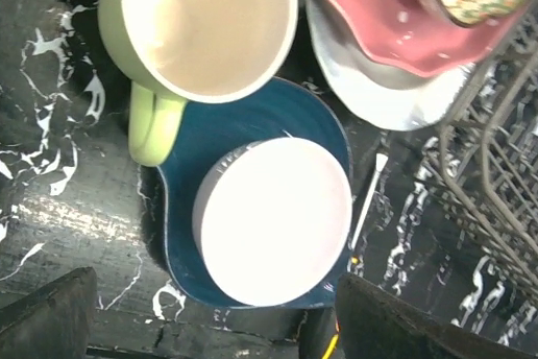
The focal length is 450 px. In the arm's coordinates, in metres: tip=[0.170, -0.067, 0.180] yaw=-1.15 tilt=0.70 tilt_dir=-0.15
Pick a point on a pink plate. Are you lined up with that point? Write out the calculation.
Pink plate: at (411, 41)
Where the gripper would land if lowered straight down: (109, 185)
Gap right in the picture ≈ 0.198 m
Gap up in the picture ≈ 0.092 m
Picture right, in the arm's axes = (cos(yaw), sin(yaw)) = (cos(-1.15), sin(-1.15)) = (0.408, -0.913)
Picture up, in the arm's axes = (-sin(yaw), cos(yaw)) = (0.913, 0.408)
Move = gap right × picture right + gap up × picture up = 0.198 × (0.408, -0.913) + 0.092 × (0.913, 0.408) = (0.165, -0.143) m
Target = tip + move = (0.170, -0.067) + (0.165, -0.143) = (0.335, -0.210) m
Length of the move = √(0.165² + (-0.143)²) = 0.218 m
Lined up (within 0.02 m)? 0.218 ≥ 0.02, so no
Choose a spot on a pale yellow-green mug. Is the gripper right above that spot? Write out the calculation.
Pale yellow-green mug: at (196, 27)
Where the gripper would land if lowered straight down: (109, 185)
Gap right in the picture ≈ 0.054 m
Gap up in the picture ≈ 0.096 m
Picture right, in the arm's axes = (cos(yaw), sin(yaw)) = (cos(-1.15), sin(-1.15)) = (0.408, -0.913)
Picture up, in the arm's axes = (-sin(yaw), cos(yaw)) = (0.913, 0.408)
Move = gap right × picture right + gap up × picture up = 0.054 × (0.408, -0.913) + 0.096 × (0.913, 0.408) = (0.110, -0.010) m
Target = tip + move = (0.170, -0.067) + (0.110, -0.010) = (0.280, -0.077) m
Length of the move = √(0.110² + (-0.010)²) = 0.110 m
Lined up (within 0.02 m)? 0.110 ≥ 0.02, so no
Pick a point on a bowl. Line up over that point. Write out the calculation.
Bowl: at (272, 201)
Where the gripper would land if lowered straight down: (109, 185)
Gap right in the picture ≈ 0.088 m
Gap up in the picture ≈ -0.007 m
Picture right, in the arm's axes = (cos(yaw), sin(yaw)) = (cos(-1.15), sin(-1.15)) = (0.408, -0.913)
Picture up, in the arm's axes = (-sin(yaw), cos(yaw)) = (0.913, 0.408)
Move = gap right × picture right + gap up × picture up = 0.088 × (0.408, -0.913) + (-0.007) × (0.913, 0.408) = (0.030, -0.083) m
Target = tip + move = (0.170, -0.067) + (0.030, -0.083) = (0.200, -0.150) m
Length of the move = √(0.030² + (-0.083)²) = 0.088 m
Already lined up (within 0.02 m)? 0.088 ≥ 0.02, so no
